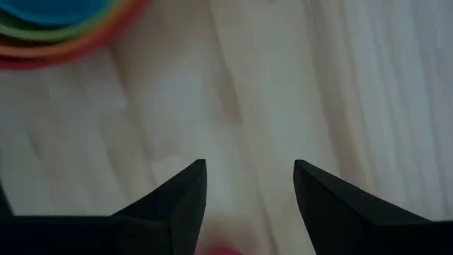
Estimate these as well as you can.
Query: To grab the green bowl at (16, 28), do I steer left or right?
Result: left
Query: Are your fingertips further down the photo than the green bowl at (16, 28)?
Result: yes
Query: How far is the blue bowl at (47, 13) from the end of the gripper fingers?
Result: 26.3 centimetres
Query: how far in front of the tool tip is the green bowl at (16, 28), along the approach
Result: 13.8 centimetres
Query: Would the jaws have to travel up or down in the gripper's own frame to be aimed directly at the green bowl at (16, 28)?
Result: up
